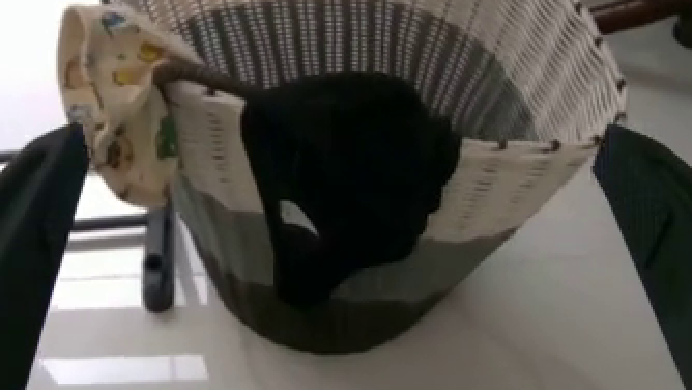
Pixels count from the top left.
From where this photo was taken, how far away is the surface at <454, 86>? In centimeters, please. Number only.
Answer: 80.9
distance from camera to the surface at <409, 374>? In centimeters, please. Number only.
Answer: 86.2
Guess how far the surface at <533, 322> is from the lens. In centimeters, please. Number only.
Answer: 91.6
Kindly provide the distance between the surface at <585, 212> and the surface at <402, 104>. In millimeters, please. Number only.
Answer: 635
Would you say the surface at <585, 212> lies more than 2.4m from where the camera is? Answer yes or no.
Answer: No
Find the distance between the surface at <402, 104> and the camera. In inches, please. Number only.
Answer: 18.8
